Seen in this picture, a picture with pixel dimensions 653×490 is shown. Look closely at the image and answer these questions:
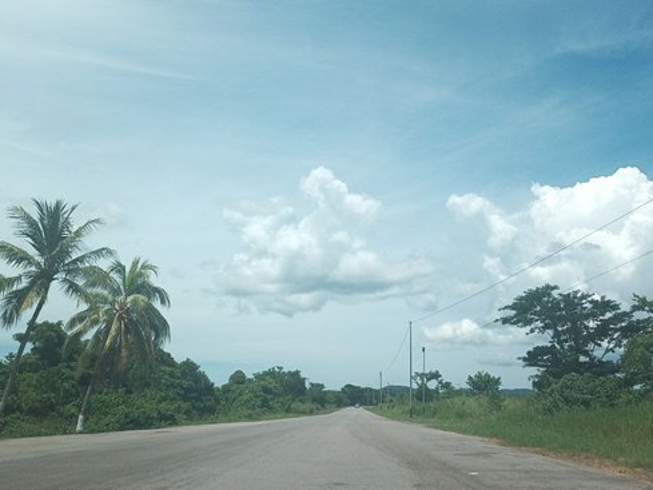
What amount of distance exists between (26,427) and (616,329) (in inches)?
1484

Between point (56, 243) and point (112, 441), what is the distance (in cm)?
1122

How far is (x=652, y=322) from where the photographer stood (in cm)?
3494

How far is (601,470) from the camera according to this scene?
11588 millimetres

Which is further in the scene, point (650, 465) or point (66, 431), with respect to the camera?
point (66, 431)

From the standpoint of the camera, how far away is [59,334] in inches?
1639

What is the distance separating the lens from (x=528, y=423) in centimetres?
2463

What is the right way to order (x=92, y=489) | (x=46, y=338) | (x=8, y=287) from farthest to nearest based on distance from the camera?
(x=46, y=338) → (x=8, y=287) → (x=92, y=489)

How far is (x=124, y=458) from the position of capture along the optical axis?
12865mm

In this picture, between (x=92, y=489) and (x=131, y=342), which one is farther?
(x=131, y=342)

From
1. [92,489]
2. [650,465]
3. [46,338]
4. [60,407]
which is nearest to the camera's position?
[92,489]

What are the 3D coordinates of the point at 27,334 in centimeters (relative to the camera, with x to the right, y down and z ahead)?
(-1259, 379, 2577)

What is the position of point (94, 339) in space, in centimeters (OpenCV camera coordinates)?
(-1230, 506, 3223)

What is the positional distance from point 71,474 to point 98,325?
78.4 feet

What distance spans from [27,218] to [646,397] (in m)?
28.7

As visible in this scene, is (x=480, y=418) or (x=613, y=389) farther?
(x=480, y=418)

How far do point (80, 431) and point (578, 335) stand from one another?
34.0 m

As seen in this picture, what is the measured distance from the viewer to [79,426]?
95.4ft

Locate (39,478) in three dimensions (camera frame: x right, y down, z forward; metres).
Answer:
(-4.46, 3.64, 9.45)

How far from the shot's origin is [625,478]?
10334mm

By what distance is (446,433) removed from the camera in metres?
26.4

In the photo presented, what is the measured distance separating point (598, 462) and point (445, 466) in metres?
3.96

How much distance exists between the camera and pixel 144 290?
34159 mm
